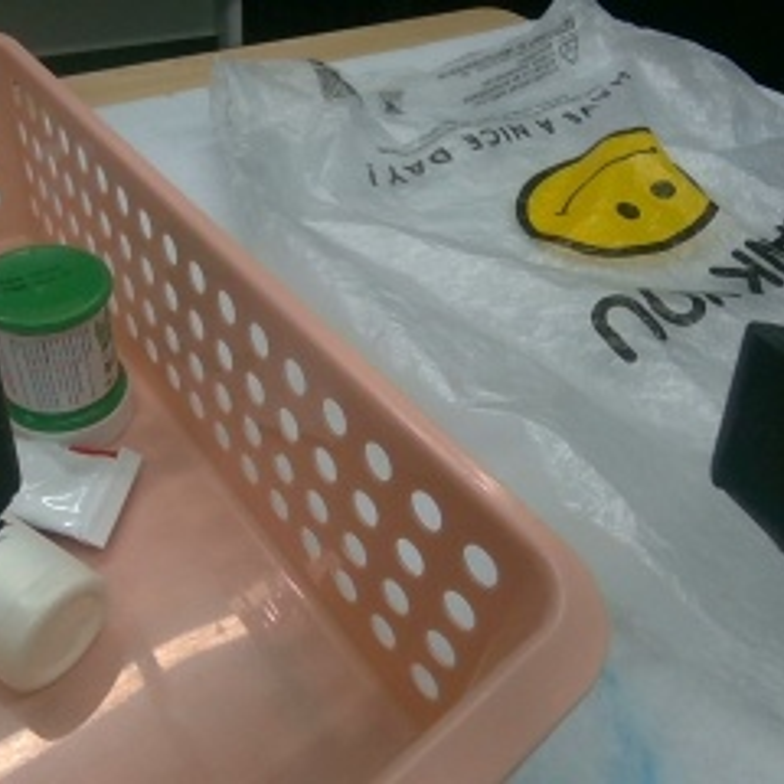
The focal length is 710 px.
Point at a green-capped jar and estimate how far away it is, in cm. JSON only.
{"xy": [37, 292], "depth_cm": 19.8}
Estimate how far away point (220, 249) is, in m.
0.17
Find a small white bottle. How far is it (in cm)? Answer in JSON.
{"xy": [24, 619], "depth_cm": 15.9}
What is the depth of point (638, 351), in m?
0.29
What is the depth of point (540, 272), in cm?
32.4
